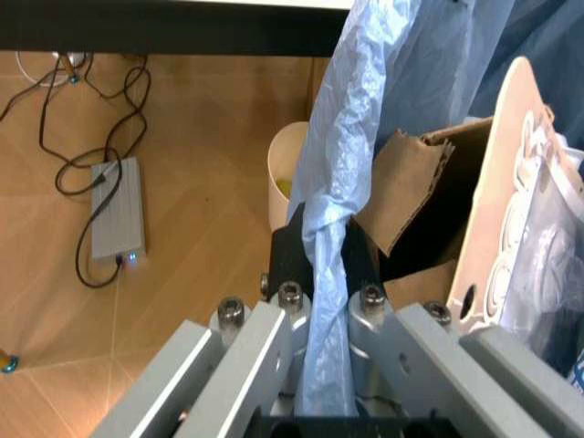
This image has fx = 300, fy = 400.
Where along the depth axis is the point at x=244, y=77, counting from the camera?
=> 120.5cm
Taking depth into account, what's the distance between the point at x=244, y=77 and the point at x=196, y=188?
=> 43.6cm
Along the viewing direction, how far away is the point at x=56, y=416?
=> 70.4cm
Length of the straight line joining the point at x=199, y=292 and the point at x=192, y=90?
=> 60.4cm
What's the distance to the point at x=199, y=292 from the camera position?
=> 86.4cm
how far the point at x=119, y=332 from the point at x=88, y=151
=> 48.2cm
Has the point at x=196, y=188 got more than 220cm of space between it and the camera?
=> no
